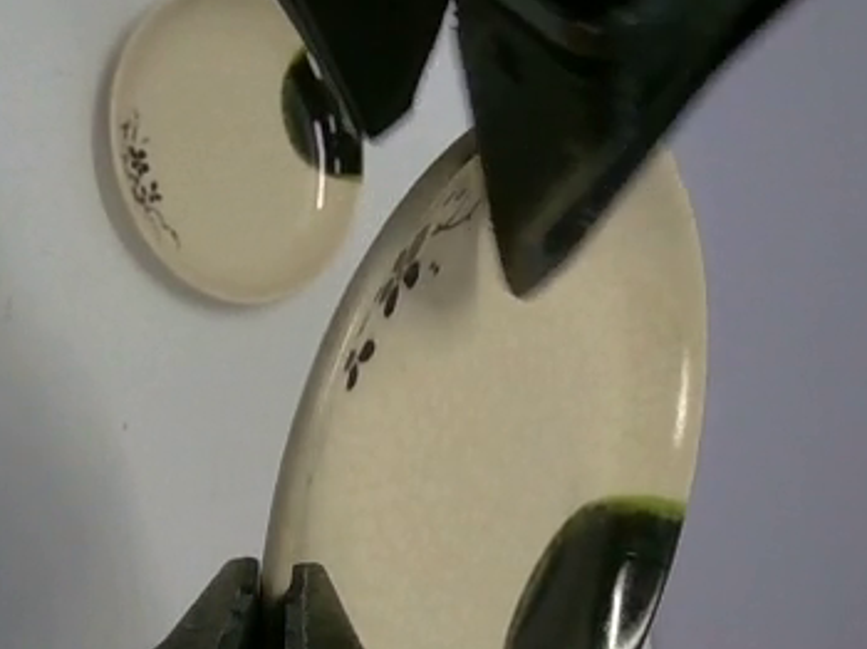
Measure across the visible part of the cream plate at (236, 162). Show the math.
Actual size ≈ 14.9 cm
Edges: (148, 13), (304, 283)
Size in pixels = √((304 - 148)² + (283 - 13)²) = 312 px
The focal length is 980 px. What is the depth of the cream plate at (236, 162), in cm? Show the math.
Distance = focal length · actual size / size in pixels = 980 · 14.9 / 312 = 46.8 cm
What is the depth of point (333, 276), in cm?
53.5
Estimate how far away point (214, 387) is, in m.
0.490
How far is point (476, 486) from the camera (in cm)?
20.1
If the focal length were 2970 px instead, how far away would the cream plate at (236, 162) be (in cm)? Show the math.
Distance = focal length · actual size / size in pixels = 2970 · 14.9 / 312 = 141.8 cm
